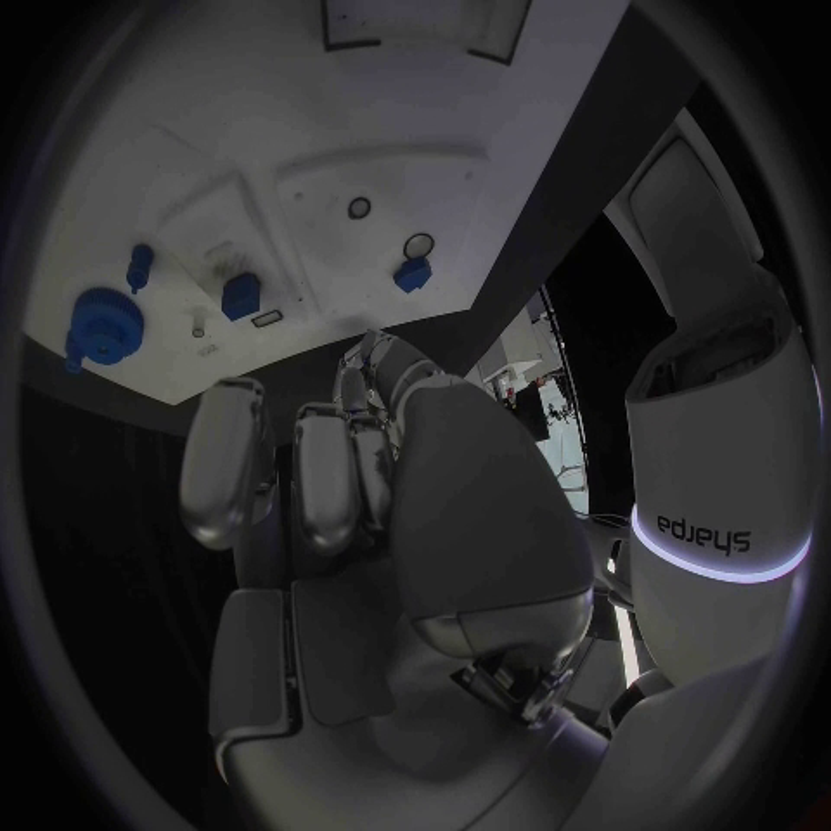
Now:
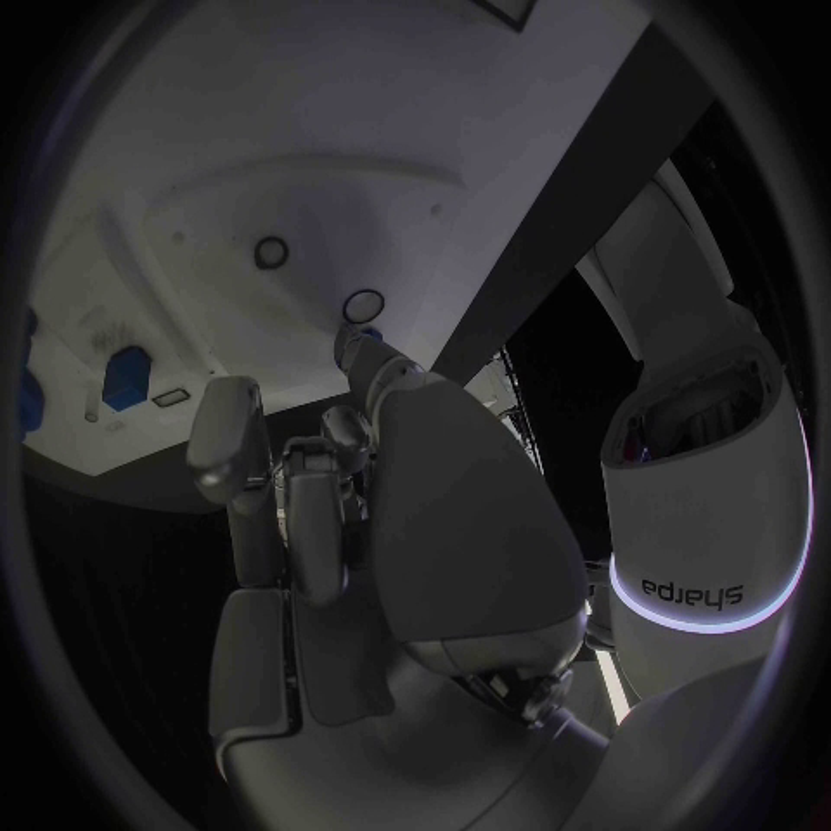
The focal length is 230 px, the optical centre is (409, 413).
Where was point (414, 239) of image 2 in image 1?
[455, 197]
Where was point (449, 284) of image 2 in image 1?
[483, 230]
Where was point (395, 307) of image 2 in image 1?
[442, 246]
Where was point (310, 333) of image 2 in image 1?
[379, 267]
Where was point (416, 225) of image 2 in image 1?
[455, 188]
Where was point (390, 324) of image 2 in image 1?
[438, 259]
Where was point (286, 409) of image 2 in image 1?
[351, 337]
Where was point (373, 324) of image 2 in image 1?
[425, 258]
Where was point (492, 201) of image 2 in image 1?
[511, 166]
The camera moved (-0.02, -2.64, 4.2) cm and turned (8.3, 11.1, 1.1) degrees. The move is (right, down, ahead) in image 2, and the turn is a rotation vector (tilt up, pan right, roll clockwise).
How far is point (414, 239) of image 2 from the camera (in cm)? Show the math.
Match in image 1: (455, 197)
Lens distortion: too large to triangulate
Depth by eye ≈ 8.6 cm
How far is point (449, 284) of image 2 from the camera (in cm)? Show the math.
Match in image 1: (483, 230)
Lens distortion: too large to triangulate
Depth by eye ≈ 12.5 cm
